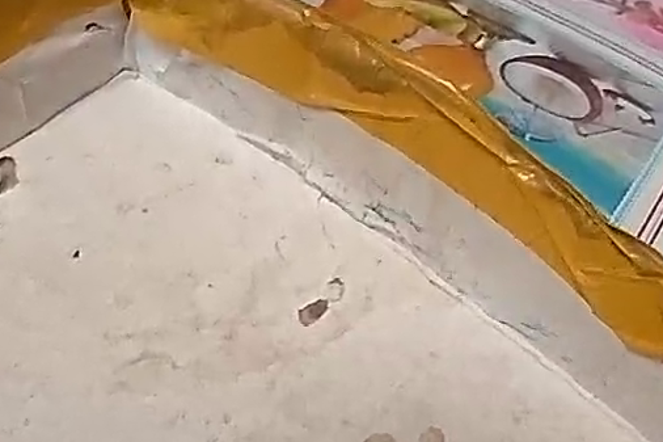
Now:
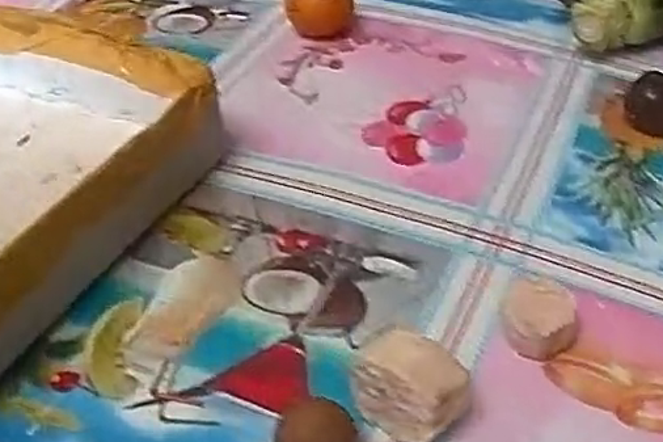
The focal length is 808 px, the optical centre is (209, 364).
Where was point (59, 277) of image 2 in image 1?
out of view
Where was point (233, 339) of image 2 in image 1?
out of view
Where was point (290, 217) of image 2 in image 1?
out of view
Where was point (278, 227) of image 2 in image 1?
out of view
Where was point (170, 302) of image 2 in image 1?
out of view
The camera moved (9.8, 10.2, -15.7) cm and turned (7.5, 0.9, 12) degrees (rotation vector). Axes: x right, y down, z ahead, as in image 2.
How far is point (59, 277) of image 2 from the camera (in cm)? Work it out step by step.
Match in image 1: out of view, so can't triangulate
Depth by eye ≈ 24.5 cm
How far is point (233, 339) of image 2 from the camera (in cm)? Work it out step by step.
Match in image 1: out of view, so can't triangulate
Depth by eye ≈ 24.4 cm
